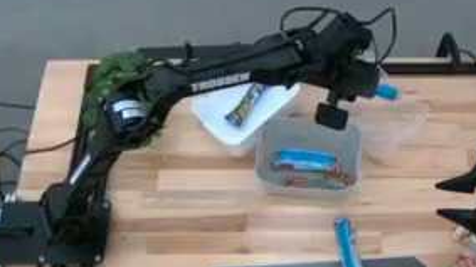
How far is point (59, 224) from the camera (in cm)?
90.2
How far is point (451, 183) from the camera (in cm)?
90.7
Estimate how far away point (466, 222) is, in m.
0.88
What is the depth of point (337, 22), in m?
0.82
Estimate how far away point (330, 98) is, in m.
0.97
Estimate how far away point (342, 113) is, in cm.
95.7
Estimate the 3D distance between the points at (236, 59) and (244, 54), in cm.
1.7
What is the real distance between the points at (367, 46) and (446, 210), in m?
0.32
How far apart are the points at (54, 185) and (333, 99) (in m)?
0.50
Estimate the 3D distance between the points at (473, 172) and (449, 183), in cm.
4.3
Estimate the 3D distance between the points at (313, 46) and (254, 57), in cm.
10.1
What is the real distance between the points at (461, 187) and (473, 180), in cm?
2.5
